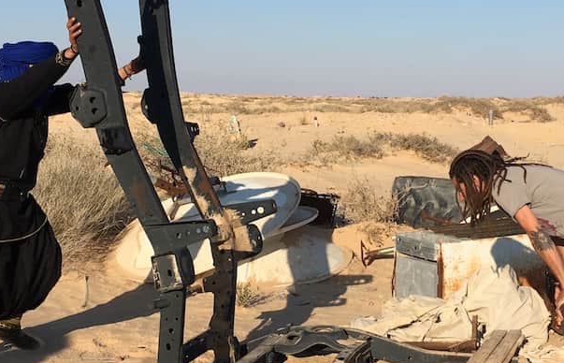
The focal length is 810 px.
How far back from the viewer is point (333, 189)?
13.0m

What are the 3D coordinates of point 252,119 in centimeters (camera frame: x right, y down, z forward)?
(-105, -222, 2916)

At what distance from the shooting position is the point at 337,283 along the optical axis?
25.3ft

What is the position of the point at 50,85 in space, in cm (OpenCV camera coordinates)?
(-123, -51, 441)

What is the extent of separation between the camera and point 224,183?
8139 mm

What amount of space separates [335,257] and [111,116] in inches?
182

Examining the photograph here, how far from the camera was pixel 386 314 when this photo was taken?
579cm

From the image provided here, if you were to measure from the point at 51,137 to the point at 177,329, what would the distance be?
445 inches

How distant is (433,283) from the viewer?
629cm

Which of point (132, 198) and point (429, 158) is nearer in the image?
point (132, 198)

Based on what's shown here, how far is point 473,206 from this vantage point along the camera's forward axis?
4040mm

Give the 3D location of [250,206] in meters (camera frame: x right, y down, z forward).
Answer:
(-0.17, 0.14, 4.51)

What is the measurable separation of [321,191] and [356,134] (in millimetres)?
10935

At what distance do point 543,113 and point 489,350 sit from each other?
34.9 metres

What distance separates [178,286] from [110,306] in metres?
3.02

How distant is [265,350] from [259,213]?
2.68ft

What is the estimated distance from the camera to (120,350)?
5559 millimetres

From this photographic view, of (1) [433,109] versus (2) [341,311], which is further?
(1) [433,109]

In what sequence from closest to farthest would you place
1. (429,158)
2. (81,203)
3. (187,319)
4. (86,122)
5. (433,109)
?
1. (86,122)
2. (187,319)
3. (81,203)
4. (429,158)
5. (433,109)

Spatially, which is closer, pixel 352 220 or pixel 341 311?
pixel 341 311

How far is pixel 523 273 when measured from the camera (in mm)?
5933

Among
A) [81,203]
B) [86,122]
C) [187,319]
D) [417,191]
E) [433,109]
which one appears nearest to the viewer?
[86,122]

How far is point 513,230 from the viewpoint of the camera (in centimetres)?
642
